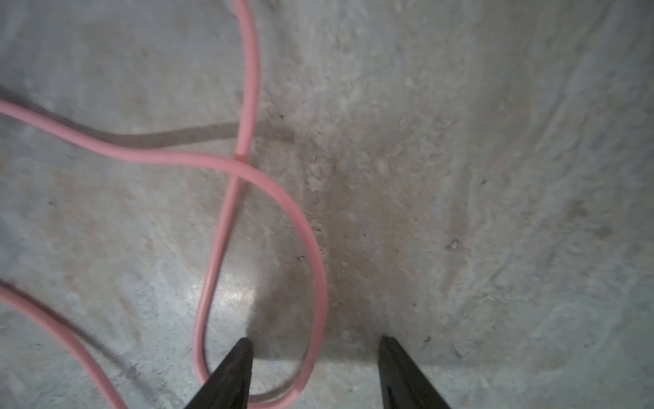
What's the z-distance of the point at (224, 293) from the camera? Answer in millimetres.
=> 93
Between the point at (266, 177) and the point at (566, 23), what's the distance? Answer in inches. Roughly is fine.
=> 4
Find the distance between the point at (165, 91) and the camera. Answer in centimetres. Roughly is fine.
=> 8
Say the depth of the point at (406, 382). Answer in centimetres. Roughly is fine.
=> 7
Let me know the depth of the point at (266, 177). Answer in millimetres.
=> 81
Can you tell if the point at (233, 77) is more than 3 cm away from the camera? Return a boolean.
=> true
